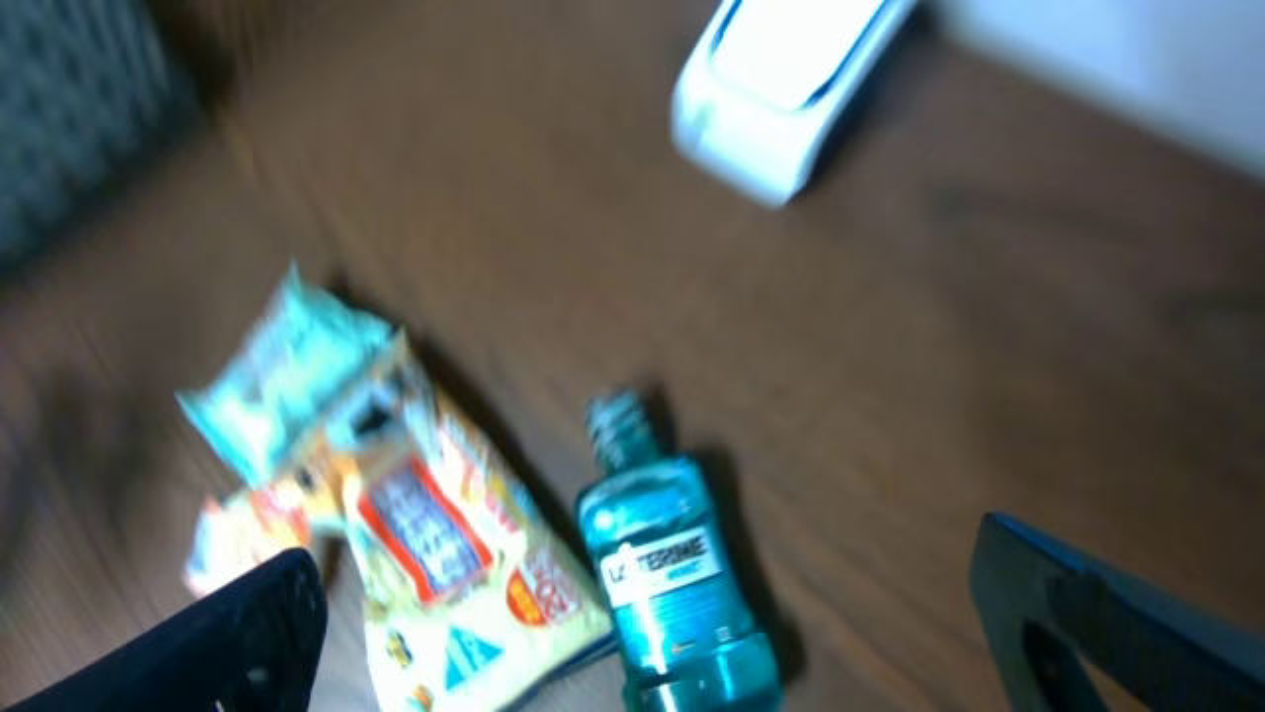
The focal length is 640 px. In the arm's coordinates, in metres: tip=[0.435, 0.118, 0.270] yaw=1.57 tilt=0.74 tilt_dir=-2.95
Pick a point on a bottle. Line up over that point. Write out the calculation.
Bottle: at (673, 582)
Spot straight below the gripper: (708, 561)
Gap right in the picture ≈ -0.018 m
Gap up in the picture ≈ -0.010 m
Picture right, in the arm's axes = (cos(yaw), sin(yaw)) = (cos(1.57), sin(1.57)) = (0.001, 1.000)
Picture up, in the arm's axes = (-sin(yaw), cos(yaw)) = (-1.000, 0.001)
Move = gap right × picture right + gap up × picture up = -0.018 × (0.001, 1.000) + (-0.010) × (-1.000, 0.001) = (0.010, -0.018) m
New position = tip + move = (0.435, 0.118) + (0.010, -0.018) = (0.445, 0.100) m
Distance to move = √(0.010² + (-0.018)²) = 0.021 m
Lined up already (within 0.02 m)? 0.021 ≥ 0.02, so no
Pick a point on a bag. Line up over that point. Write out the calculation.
Bag: at (445, 554)
Spot straight below the gripper: (708, 561)
Gap right in the picture ≈ -0.142 m
Gap up in the picture ≈ 0.001 m
Picture right, in the arm's axes = (cos(yaw), sin(yaw)) = (cos(1.57), sin(1.57)) = (0.001, 1.000)
Picture up, in the arm's axes = (-sin(yaw), cos(yaw)) = (-1.000, 0.001)
Move = gap right × picture right + gap up × picture up = -0.142 × (0.001, 1.000) + 0.001 × (-1.000, 0.001) = (-0.001, -0.142) m
New position = tip + move = (0.435, 0.118) + (-0.001, -0.142) = (0.434, -0.024) m
Distance to move = √((-0.001)² + (-0.142)²) = 0.142 m
Lined up already (within 0.02 m)? 0.142 ≥ 0.02, so no
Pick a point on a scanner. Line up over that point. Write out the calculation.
Scanner: at (793, 72)
Spot straight below the gripper: (708, 561)
Gap right in the picture ≈ 0.054 m
Gap up in the picture ≈ 0.248 m
Picture right, in the arm's axes = (cos(yaw), sin(yaw)) = (cos(1.57), sin(1.57)) = (0.001, 1.000)
Picture up, in the arm's axes = (-sin(yaw), cos(yaw)) = (-1.000, 0.001)
Move = gap right × picture right + gap up × picture up = 0.054 × (0.001, 1.000) + 0.248 × (-1.000, 0.001) = (-0.248, 0.054) m
New position = tip + move = (0.435, 0.118) + (-0.248, 0.054) = (0.187, 0.172) m
Distance to move = √((-0.248)² + 0.054²) = 0.254 m
Lined up already (within 0.02 m)? 0.254 ≥ 0.02, so no
